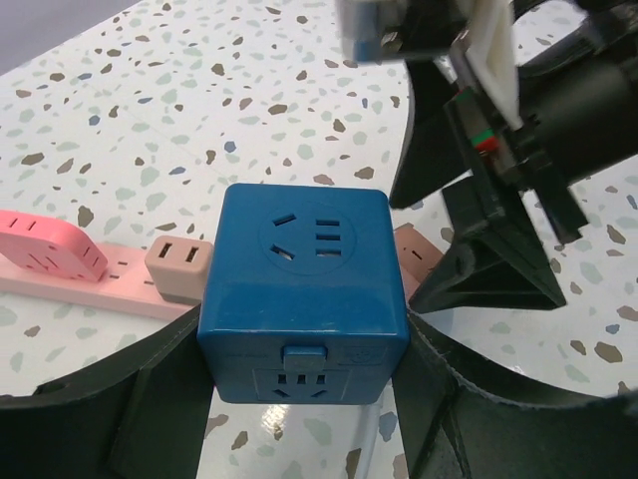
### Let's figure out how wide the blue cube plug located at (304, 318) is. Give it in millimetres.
56 millimetres

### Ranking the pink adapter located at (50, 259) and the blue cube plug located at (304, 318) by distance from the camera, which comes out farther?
the pink adapter

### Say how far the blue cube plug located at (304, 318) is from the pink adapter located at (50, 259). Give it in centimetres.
23.5 centimetres

